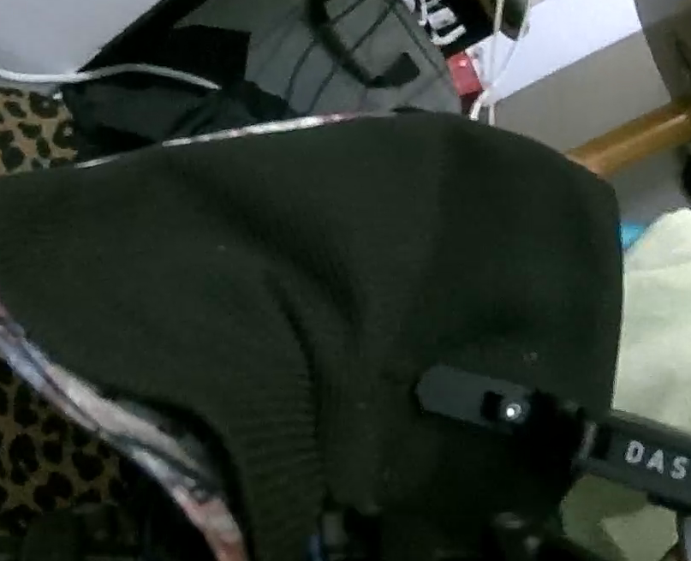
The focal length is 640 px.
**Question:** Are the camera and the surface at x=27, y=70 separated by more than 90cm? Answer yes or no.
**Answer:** No.

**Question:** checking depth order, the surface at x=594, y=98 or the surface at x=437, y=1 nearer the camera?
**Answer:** surface at x=437, y=1

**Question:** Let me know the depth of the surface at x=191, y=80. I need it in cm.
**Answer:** 54.4

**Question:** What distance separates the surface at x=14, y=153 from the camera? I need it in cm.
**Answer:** 35.5

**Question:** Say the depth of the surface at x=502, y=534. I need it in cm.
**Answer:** 9.0

